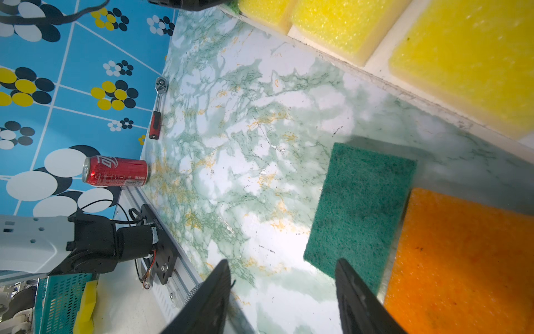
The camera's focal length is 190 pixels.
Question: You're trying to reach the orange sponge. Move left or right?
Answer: right

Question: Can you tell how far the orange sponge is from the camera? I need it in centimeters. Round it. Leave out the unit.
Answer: 12

